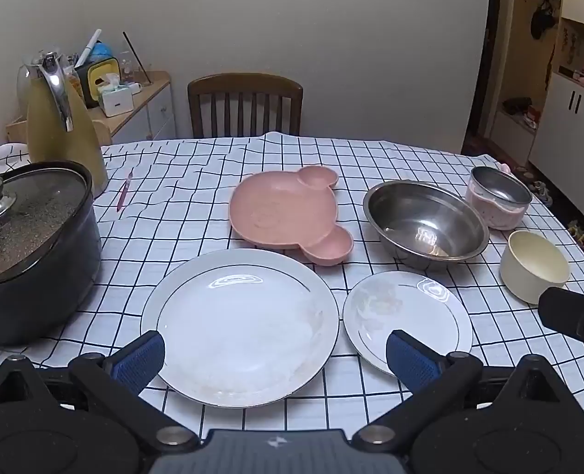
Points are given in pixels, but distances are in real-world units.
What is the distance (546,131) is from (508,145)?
54.2cm

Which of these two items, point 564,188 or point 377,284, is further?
point 564,188

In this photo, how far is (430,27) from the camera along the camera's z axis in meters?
1.10

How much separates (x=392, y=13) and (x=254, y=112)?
67.2cm

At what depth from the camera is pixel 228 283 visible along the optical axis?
396 millimetres

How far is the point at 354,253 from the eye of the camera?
46.4 centimetres

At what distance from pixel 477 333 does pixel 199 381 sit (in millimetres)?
314

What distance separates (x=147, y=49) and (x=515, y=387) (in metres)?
1.42

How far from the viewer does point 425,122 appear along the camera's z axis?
1.36 metres

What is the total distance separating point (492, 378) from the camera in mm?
82

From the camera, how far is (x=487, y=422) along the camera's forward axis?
0.184 feet

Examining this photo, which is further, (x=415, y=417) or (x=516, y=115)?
(x=516, y=115)

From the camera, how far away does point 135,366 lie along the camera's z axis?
0.341ft

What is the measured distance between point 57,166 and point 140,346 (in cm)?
42.3

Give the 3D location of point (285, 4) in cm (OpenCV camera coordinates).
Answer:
(-1.3, -84.3, 104.7)

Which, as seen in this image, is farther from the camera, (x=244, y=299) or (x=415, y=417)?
(x=244, y=299)

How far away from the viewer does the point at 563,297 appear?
11.6 centimetres

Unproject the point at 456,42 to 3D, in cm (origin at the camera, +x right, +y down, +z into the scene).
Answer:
(67.4, -79.2, 112.4)

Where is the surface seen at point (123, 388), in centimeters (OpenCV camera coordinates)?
(-4.1, 3.7, 7.2)

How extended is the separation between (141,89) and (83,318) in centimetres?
95.1

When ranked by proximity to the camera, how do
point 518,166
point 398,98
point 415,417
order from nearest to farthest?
point 415,417 → point 398,98 → point 518,166

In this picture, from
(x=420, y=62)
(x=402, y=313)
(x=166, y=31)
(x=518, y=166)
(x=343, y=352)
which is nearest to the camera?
(x=343, y=352)

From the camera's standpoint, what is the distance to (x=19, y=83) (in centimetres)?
65.1
